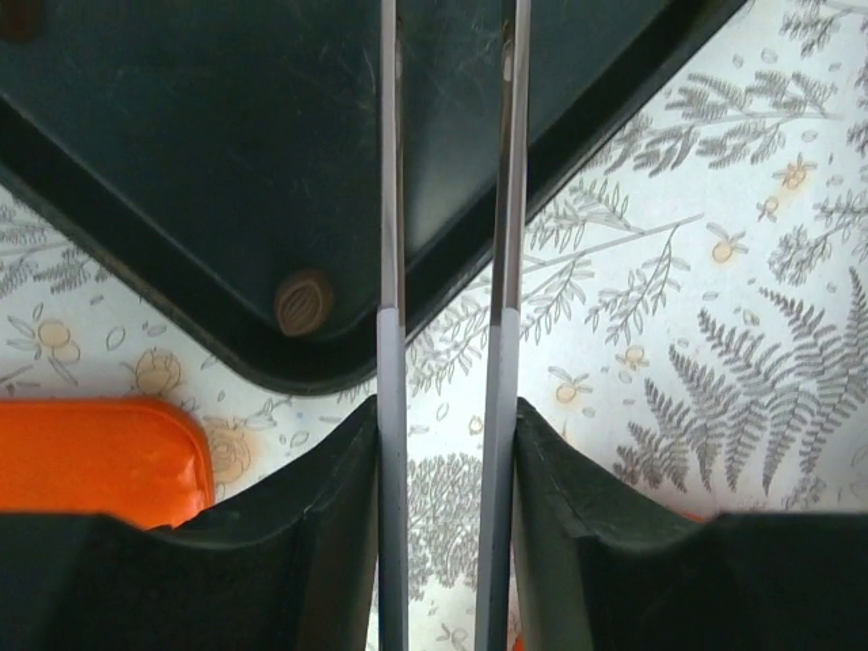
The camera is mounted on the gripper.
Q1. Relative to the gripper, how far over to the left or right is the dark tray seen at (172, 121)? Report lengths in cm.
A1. left: 9.7 cm

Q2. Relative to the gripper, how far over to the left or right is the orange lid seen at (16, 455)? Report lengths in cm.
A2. left: 16.7 cm

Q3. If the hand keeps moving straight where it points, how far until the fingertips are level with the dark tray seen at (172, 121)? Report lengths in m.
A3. around 0.104 m

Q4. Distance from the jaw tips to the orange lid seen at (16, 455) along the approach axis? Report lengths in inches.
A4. around 0.9 in

